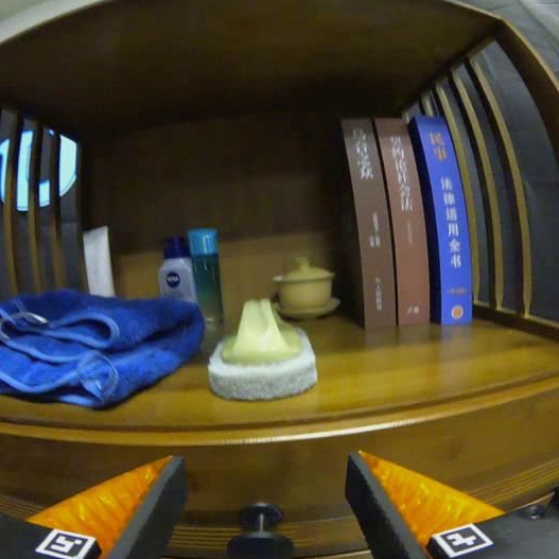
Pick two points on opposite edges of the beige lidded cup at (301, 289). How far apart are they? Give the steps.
Real size ~ 7.3 cm
Opposite edges: (275, 295), (332, 284)
Size in pixels = sqrt((332 - 275)**2 + (295 - 284)**2) = 58 px
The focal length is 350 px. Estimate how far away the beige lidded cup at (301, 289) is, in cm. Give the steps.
Depth = focal length * real size / size in pixels = 350 * 7.3 / 58 = 44.1 cm
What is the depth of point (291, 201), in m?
0.495
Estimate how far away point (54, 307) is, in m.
0.307
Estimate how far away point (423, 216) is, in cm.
33.3
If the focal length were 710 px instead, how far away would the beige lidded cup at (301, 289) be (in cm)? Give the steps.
Depth = focal length * real size / size in pixels = 710 * 7.3 / 58 = 89.4 cm
